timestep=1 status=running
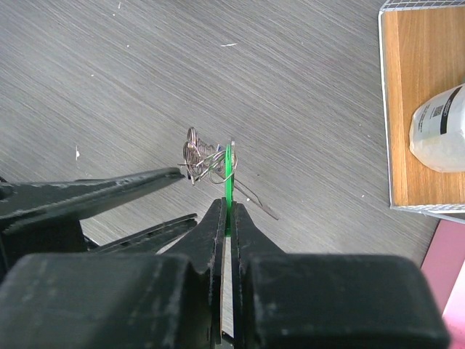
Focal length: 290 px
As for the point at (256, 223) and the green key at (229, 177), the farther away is the point at (256, 223).
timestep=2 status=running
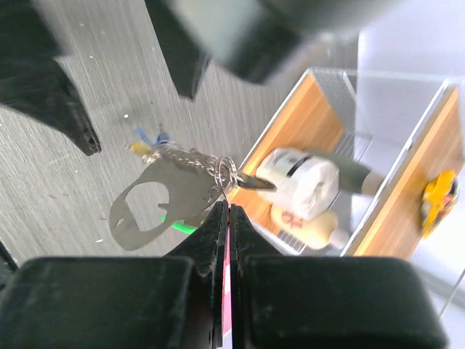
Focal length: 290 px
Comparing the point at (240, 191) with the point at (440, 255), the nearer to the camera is the point at (240, 191).
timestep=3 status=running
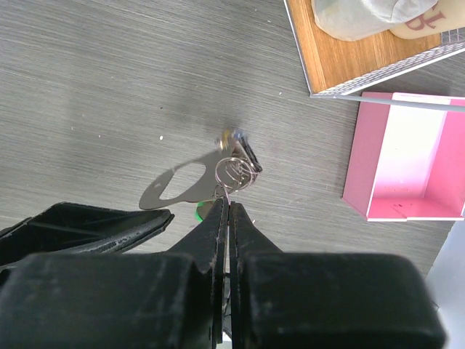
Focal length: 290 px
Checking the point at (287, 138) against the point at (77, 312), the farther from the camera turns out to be the point at (287, 138).
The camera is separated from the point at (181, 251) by 8.3 centimeters.
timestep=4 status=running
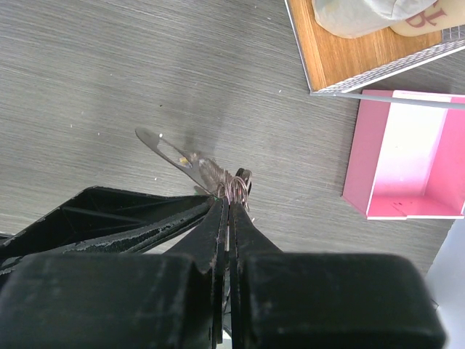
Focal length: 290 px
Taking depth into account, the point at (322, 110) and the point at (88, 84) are 31.3 centimeters apart.
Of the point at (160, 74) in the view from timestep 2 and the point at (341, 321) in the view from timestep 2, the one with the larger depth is the point at (160, 74) in the view from timestep 2.
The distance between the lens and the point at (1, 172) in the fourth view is 37.2 centimeters.
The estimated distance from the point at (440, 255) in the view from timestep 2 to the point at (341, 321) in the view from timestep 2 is 81.9 centimeters.
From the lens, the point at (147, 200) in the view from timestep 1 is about 44.0 centimeters away.
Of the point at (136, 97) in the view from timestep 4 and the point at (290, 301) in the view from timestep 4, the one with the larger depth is the point at (136, 97) in the view from timestep 4.
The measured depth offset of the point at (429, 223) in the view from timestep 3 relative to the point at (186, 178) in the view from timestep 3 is 7.9 centimeters.
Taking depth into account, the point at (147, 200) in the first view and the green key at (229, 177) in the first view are 33.3 centimeters apart.
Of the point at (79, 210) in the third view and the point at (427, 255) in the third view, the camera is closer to the point at (79, 210) in the third view.
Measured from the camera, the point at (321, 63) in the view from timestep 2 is 55.5 centimeters away.
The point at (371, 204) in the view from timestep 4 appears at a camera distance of 41.3 centimeters.
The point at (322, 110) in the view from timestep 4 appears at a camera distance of 40.3 centimeters.
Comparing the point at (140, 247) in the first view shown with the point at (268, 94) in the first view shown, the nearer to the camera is the point at (140, 247) in the first view shown.
